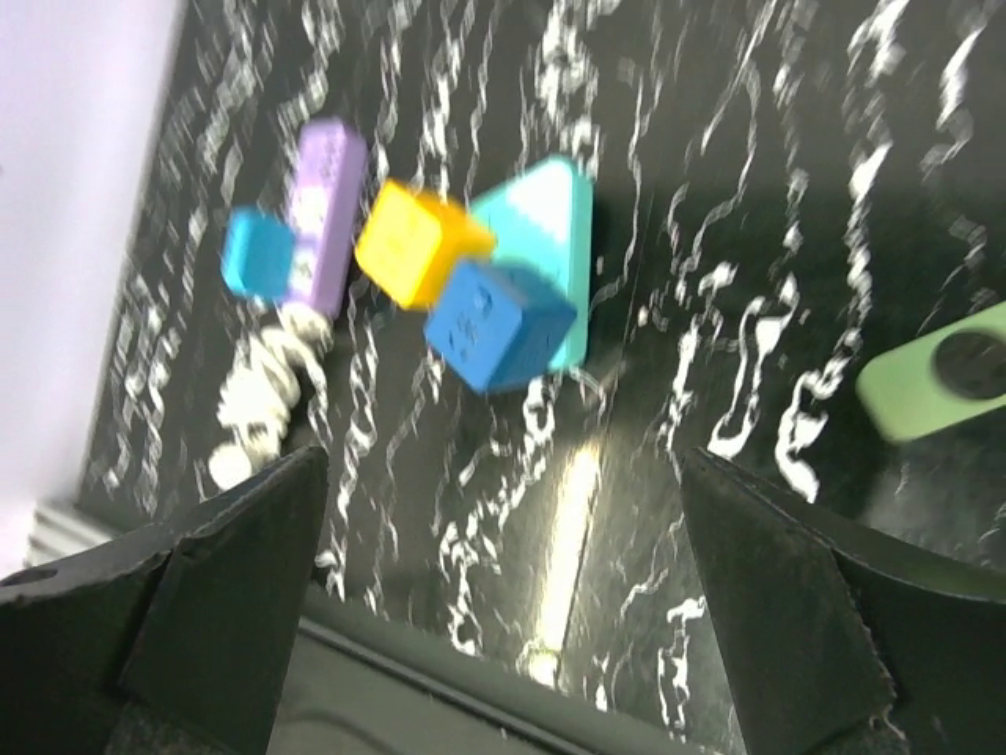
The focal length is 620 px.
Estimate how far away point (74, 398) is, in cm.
72.2
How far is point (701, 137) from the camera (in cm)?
41.0
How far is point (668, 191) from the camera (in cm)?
41.6
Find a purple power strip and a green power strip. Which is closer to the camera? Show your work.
Purple power strip: pixel (330, 176), depth: about 51.5 cm
Green power strip: pixel (937, 381), depth: about 31.0 cm
Depths: 31.0 < 51.5
Closer to the camera: green power strip
